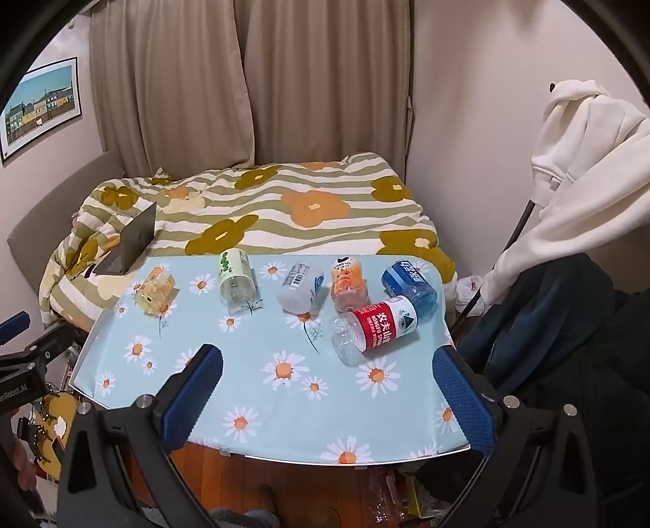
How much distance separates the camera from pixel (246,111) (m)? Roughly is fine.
1.15

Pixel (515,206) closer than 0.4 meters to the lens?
No

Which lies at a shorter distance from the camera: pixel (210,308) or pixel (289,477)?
pixel (210,308)

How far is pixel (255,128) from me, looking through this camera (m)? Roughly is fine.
1.30

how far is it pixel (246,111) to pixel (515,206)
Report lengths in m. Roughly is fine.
1.39

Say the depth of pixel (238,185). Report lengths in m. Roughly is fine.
1.24

